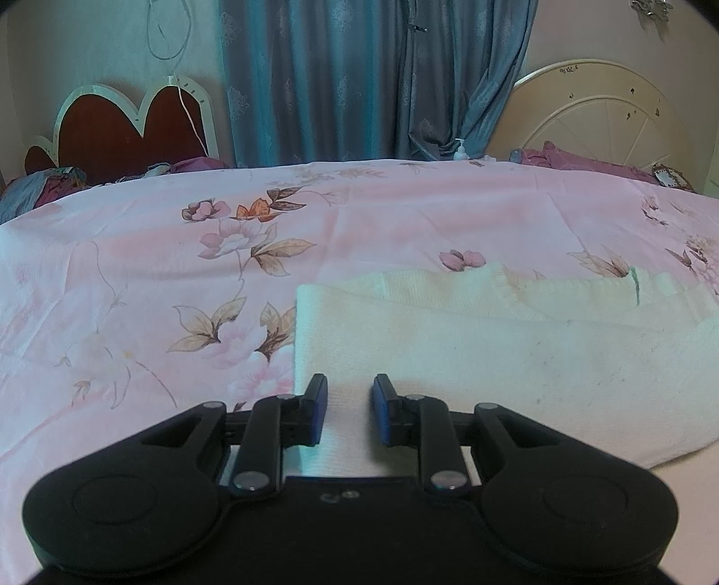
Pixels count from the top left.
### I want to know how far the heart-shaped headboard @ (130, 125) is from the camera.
1205 millimeters

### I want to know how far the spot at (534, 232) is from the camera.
290 millimeters

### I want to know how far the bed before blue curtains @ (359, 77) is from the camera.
1167 millimeters

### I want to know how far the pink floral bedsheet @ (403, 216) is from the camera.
300 millimeters

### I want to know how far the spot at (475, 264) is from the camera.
258 millimeters

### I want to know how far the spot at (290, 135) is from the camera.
1321 millimeters

